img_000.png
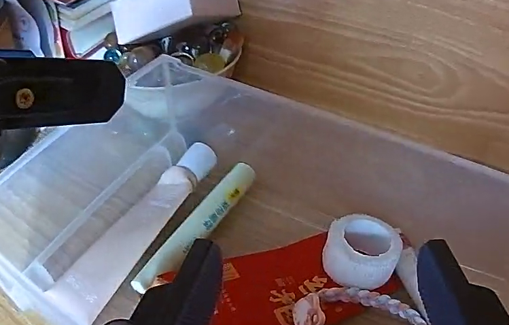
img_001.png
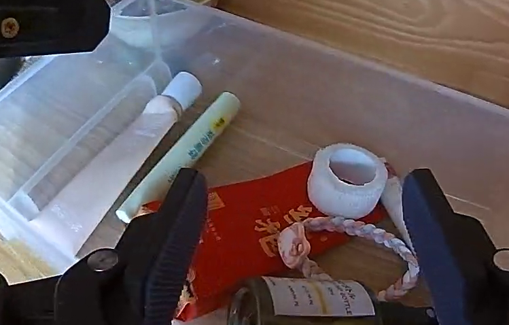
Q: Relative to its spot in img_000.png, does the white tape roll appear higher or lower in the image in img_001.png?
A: Higher
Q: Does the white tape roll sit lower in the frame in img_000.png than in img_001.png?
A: Yes
